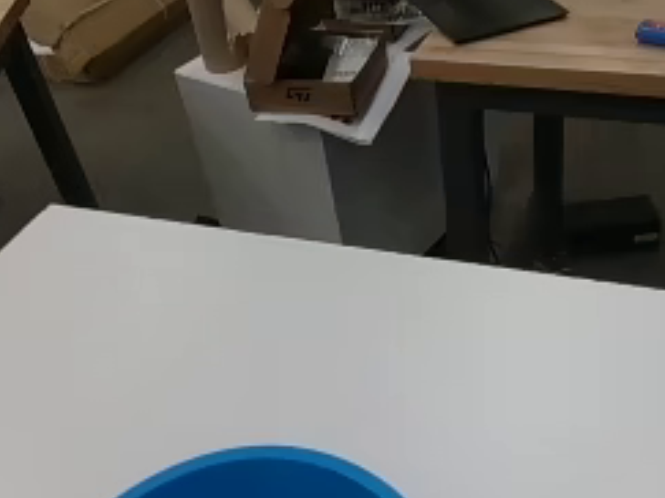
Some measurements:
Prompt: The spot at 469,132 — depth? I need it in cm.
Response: ~114.0 cm.

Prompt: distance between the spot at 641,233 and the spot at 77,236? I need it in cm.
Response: ~147.8 cm.

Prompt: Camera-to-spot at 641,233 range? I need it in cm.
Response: ~185.3 cm.

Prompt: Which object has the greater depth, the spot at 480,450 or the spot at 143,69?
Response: The spot at 143,69.

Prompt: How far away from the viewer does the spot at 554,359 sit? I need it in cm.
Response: ~49.5 cm.

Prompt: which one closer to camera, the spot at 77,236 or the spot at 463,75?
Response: The spot at 77,236.

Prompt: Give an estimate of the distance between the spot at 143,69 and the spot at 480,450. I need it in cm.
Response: ~272.8 cm.

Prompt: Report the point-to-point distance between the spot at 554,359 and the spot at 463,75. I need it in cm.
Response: ~63.0 cm.

